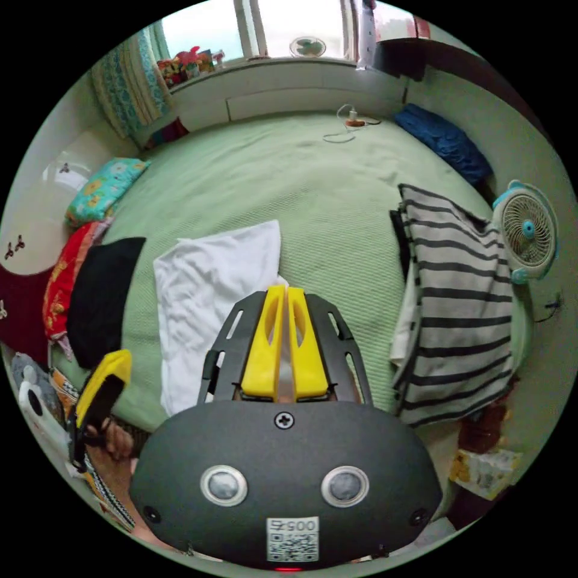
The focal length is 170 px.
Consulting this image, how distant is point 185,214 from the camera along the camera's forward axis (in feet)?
1.547

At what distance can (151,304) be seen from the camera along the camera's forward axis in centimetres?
36.2

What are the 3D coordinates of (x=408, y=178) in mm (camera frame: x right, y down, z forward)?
(486, -465, 495)

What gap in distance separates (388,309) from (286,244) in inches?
10.86

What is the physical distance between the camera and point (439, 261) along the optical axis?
0.220 metres

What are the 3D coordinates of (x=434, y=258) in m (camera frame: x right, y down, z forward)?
(0.252, -0.058, 0.226)

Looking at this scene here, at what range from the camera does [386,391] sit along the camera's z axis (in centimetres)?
26.8

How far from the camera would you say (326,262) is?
37.2 cm

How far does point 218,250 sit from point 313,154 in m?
0.582

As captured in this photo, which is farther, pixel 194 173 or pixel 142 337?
pixel 194 173

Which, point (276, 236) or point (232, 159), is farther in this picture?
point (232, 159)

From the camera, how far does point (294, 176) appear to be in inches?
19.74

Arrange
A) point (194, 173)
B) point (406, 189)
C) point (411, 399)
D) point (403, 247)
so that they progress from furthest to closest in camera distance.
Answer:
point (194, 173) → point (403, 247) → point (406, 189) → point (411, 399)

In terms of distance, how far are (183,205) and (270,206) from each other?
1.141 feet

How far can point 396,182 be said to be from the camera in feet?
1.573

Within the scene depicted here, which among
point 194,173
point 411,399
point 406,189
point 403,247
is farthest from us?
point 194,173

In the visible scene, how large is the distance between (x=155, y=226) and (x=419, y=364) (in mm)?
828

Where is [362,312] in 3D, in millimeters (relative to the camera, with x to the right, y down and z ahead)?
(151, 43, 328)

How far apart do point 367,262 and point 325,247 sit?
0.346 feet

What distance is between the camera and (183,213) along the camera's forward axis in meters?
0.476

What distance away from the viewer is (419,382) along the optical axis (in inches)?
7.78

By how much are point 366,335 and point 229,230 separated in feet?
1.375
